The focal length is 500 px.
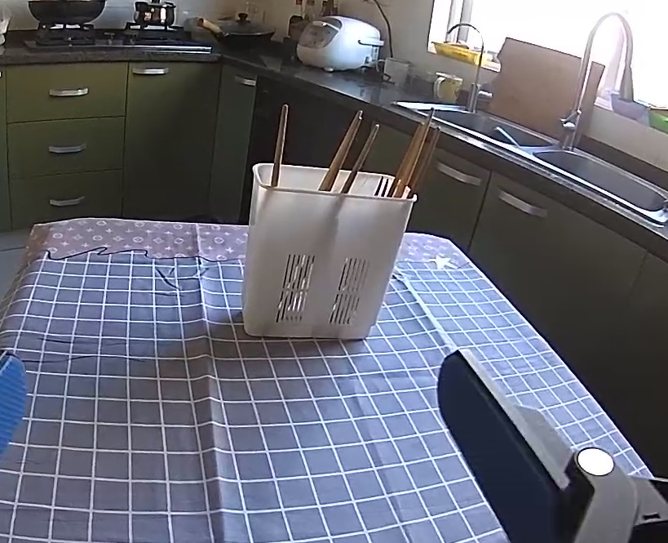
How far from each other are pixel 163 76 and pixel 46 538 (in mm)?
1820

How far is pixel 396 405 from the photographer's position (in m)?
0.441

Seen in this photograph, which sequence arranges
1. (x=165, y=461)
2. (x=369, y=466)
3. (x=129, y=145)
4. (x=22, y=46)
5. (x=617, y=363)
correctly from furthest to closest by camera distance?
(x=129, y=145) > (x=22, y=46) > (x=617, y=363) > (x=369, y=466) > (x=165, y=461)

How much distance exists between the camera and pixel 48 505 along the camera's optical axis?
269 mm

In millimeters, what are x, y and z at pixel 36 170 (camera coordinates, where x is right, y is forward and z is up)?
(-1101, 1607, 366)

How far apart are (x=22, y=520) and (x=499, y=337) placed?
20.11 inches

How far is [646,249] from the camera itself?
827mm

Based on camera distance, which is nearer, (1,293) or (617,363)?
(617,363)

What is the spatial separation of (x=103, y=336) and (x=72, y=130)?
152.1cm

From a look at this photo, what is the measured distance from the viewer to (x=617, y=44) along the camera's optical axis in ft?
4.185

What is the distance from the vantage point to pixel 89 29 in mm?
1690

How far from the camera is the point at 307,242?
0.439 m

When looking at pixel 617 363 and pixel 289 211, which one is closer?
pixel 289 211

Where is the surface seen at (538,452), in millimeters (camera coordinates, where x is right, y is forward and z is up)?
(39, 83, -33)

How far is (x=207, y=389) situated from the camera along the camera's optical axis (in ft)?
1.338

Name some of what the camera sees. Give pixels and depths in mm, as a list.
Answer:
- bench [236,540]: 292 mm

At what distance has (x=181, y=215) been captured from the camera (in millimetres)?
2146

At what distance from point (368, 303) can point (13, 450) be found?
342 millimetres
